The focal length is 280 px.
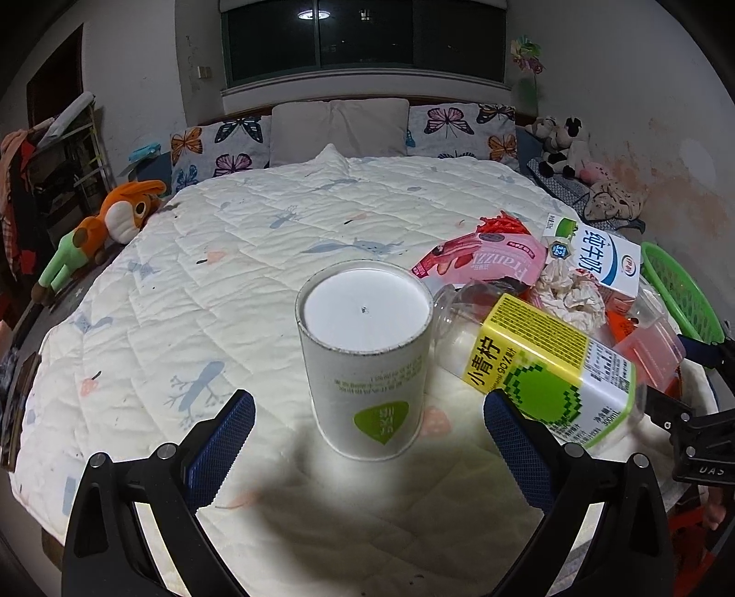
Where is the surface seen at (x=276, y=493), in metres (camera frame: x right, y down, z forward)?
(-0.048, 0.098, 0.125)

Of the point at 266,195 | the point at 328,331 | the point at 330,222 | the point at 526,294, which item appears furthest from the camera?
the point at 266,195

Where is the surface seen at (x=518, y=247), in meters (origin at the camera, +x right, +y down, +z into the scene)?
(0.103, -0.044, 0.169)

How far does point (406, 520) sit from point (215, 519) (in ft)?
0.345

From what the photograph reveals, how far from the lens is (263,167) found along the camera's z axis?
1.039 metres

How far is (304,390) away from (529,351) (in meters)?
0.133

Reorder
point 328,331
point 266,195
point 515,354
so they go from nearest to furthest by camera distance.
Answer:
point 328,331, point 515,354, point 266,195

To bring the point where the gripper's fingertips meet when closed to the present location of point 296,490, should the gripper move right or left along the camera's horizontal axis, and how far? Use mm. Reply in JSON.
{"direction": "left", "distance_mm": 37}

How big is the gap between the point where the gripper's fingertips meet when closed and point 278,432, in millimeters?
67

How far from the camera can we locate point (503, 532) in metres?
0.102

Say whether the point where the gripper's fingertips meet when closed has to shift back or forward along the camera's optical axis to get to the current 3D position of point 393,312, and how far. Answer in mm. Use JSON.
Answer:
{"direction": "back", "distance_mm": 27}

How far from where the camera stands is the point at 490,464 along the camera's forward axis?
0.432 ft

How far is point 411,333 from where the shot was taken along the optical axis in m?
0.095

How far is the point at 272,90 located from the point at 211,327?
1957 mm

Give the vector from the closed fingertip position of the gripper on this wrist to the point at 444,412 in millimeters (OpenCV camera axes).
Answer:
(47, 25, 27)

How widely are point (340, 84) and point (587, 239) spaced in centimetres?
190.6

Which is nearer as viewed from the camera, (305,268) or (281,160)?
(305,268)

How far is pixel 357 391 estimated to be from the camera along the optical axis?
100 millimetres

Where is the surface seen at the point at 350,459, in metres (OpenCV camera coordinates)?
(-0.009, 0.080, 0.140)

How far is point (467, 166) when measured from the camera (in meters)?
0.506

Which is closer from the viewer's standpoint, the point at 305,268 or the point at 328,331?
the point at 328,331

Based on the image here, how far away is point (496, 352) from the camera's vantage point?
13.7 cm

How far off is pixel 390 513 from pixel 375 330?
0.325 ft

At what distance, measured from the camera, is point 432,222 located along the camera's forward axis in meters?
0.319

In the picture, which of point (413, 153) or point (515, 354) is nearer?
point (515, 354)

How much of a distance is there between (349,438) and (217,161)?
1246 mm

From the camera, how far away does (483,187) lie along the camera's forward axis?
1.369ft
